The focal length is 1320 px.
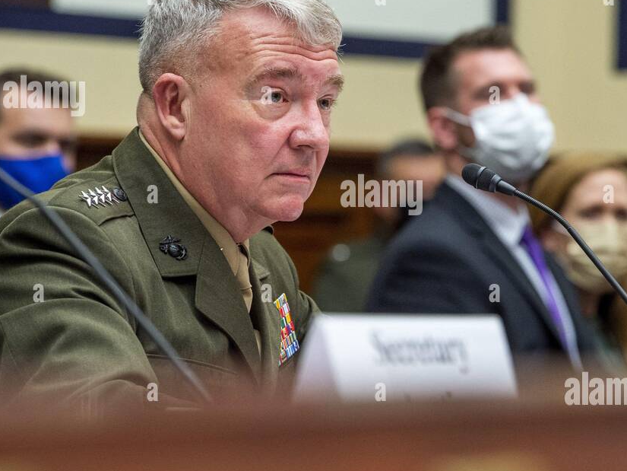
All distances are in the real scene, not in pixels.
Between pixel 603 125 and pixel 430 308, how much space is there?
8.52ft

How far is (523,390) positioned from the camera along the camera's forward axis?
25.0 inches

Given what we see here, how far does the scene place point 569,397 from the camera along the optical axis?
2.05ft

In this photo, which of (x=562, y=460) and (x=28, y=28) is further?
(x=28, y=28)

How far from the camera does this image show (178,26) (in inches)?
64.0

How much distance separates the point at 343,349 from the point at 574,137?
3.55 m

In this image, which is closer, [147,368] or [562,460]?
[562,460]

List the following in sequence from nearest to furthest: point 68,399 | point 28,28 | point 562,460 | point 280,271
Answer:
point 562,460, point 68,399, point 280,271, point 28,28

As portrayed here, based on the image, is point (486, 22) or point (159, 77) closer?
point (159, 77)

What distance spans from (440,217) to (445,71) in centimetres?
40

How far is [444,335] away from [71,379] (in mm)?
470

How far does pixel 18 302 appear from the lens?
55.5 inches

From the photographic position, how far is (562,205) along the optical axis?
3.02m

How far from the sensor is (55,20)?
404 cm

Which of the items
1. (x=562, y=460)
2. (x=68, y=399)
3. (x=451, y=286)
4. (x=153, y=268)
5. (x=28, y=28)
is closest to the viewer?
(x=562, y=460)

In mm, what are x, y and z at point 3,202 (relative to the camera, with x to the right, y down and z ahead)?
(-671, -72, 2898)

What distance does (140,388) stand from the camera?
4.20 feet

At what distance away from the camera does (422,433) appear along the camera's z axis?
1.90 ft

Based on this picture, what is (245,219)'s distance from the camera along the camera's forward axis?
65.1 inches

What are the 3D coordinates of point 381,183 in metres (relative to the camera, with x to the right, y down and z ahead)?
(0.22, -0.17, 4.25)

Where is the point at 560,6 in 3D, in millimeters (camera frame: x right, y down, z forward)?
(907, -841, 4808)

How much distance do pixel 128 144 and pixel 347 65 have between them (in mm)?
2791

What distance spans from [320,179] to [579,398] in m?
3.83
